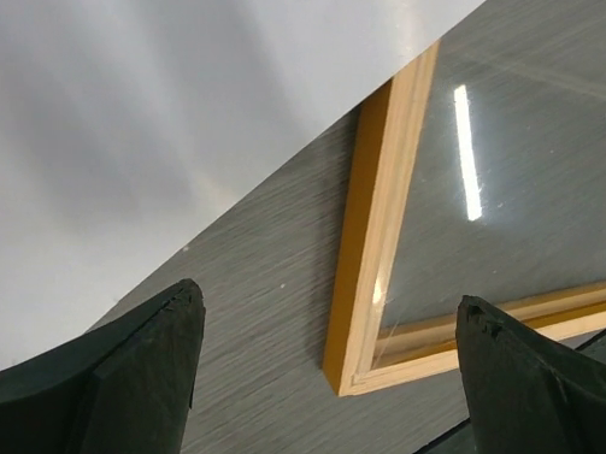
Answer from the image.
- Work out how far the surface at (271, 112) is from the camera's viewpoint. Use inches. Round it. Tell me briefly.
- The surface at (271, 112) sits 7 in from the camera.
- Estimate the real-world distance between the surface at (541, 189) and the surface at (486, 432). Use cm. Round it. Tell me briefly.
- The 3D distance between the surface at (541, 189) and the surface at (486, 432) comes to 17 cm.
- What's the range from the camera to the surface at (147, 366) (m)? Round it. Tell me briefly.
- The camera is separated from the surface at (147, 366) by 0.11 m.
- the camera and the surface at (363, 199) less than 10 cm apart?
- no
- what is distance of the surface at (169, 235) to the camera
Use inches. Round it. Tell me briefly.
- Looking through the camera, the surface at (169, 235) is about 7 in away.
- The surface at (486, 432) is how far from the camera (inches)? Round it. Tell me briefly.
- Looking through the camera, the surface at (486, 432) is about 4 in away.
